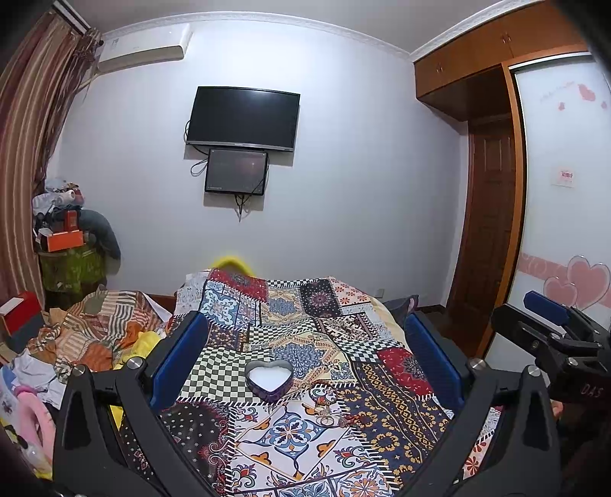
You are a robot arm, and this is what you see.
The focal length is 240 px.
In this picture, how far from the camera is the point at (289,310), in feet?
2.9 ft
Check: the point at (208,238) nearer than 3 ft to camera?
no
The point at (229,81) — depth, in feet?
4.3 ft
The point at (176,66) or the point at (396,387), which one's closer?
the point at (396,387)
How far is the point at (297,142) from me, looking through this camera, in feet?
5.0 ft
How far is the point at (411,232) from me, looking through this camera, in feet?
6.2 ft
Tell me how far it is between the point at (289,310) and the point at (297,142). In feet, please.
3.8 ft
